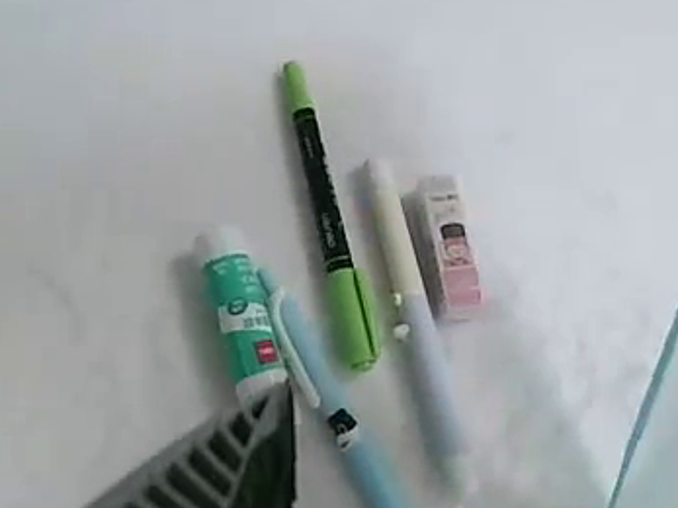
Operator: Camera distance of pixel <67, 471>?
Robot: 30.0 cm.
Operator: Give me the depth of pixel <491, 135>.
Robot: 35.4 cm.
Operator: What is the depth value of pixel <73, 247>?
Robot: 31.7 cm.
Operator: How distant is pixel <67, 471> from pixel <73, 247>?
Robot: 7.7 cm.
